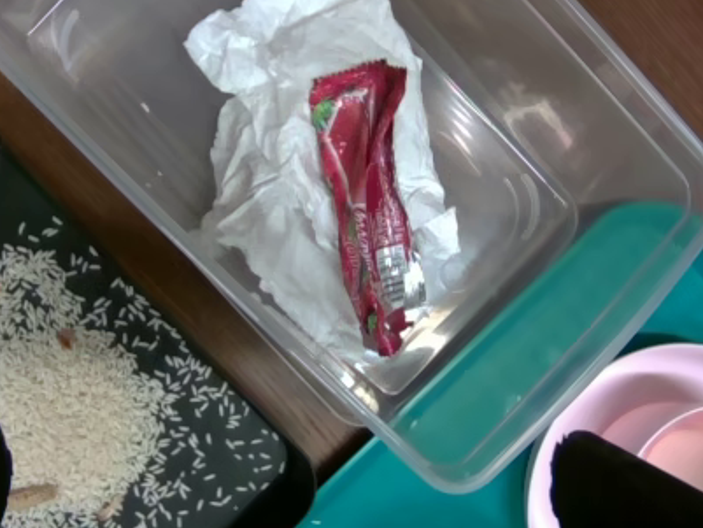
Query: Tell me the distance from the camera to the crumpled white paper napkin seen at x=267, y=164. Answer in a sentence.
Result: The camera sees the crumpled white paper napkin seen at x=267, y=164 at a depth of 27.1 centimeters.
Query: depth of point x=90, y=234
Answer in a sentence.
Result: Judging by eye, point x=90, y=234 is 29.9 centimeters from the camera.
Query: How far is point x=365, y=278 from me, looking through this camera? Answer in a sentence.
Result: Point x=365, y=278 is at a depth of 27.3 centimeters.
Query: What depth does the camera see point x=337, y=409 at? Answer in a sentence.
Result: Point x=337, y=409 has a depth from the camera of 33.3 centimeters.
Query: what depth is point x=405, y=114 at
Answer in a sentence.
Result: The image puts point x=405, y=114 at a depth of 29.3 centimeters.
